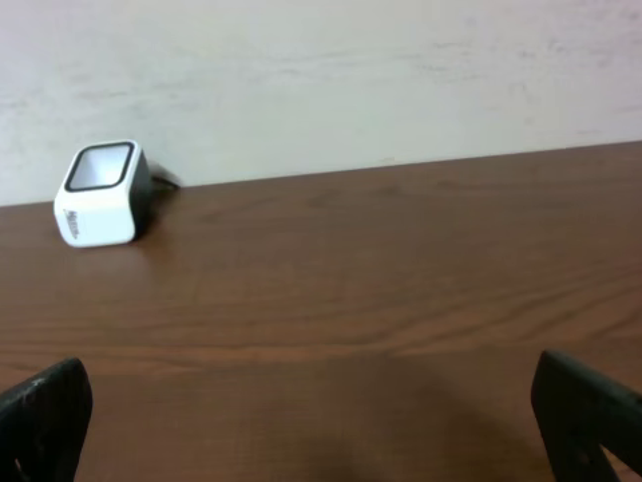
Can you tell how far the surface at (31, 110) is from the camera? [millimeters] 544 millimeters
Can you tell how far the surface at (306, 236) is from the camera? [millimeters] 460 millimeters
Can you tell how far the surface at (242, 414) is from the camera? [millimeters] 280 millimeters
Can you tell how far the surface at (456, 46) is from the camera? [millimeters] 524 millimeters
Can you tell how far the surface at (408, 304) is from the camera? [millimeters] 354 millimeters
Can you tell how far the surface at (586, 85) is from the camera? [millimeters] 554 millimeters
